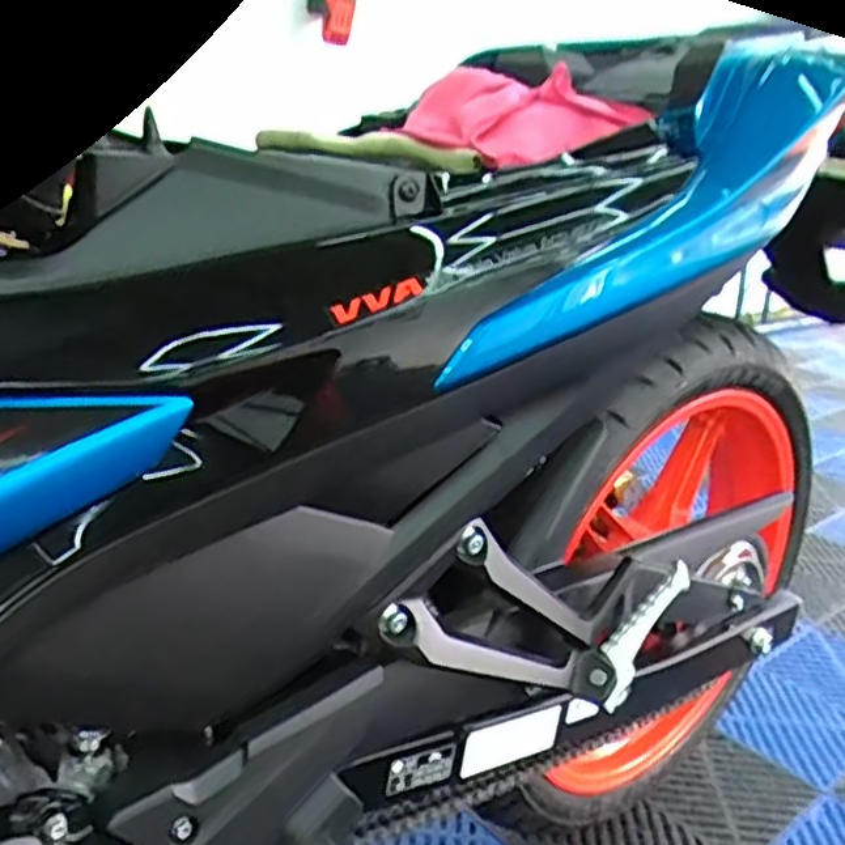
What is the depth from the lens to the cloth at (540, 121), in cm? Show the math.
Edge pixels: (396, 130), (652, 116)
Physical span across the view: about 17.4 cm
Span in the image = sqrt((652 - 396)^2 + (130 - 116)^2) = 256 px
Focal length: about 850 px
Depth = focal length * physical span / span in the image = 850 * 17.4 / 256 = 57.8 cm
